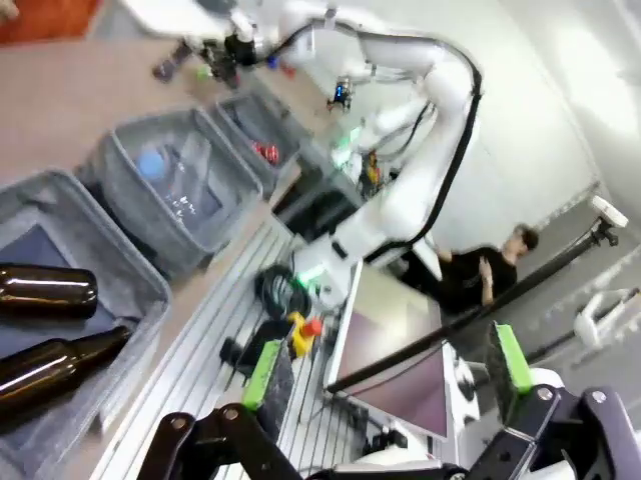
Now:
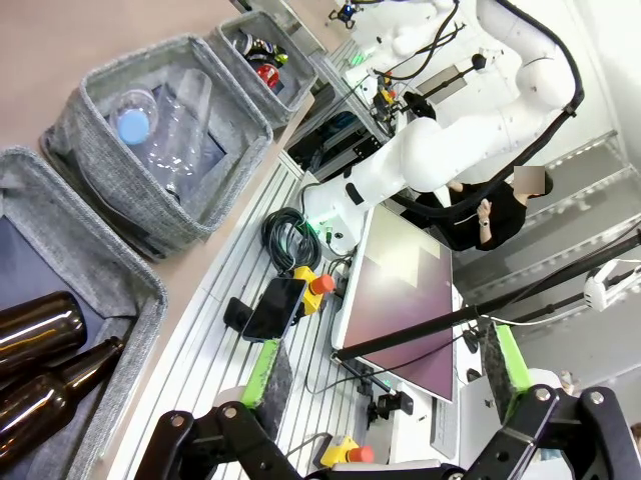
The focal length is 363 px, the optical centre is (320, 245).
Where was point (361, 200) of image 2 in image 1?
[346, 254]
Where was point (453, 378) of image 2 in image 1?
[447, 417]
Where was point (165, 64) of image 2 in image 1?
[171, 130]
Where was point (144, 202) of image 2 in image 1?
[156, 224]
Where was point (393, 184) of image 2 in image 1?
[374, 236]
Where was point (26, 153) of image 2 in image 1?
[63, 173]
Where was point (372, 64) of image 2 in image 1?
[356, 142]
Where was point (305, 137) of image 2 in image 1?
[297, 215]
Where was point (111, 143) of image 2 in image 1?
[133, 174]
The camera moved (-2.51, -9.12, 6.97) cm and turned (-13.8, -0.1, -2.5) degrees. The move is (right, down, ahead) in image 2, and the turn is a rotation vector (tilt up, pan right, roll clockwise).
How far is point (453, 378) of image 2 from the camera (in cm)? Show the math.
Match in image 1: (447, 417)
Lens distortion: too large to triangulate
Depth ~ 88.1 cm
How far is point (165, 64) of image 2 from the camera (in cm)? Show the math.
Match in image 1: (171, 130)
Lens distortion: too large to triangulate
Depth ~ 47.5 cm
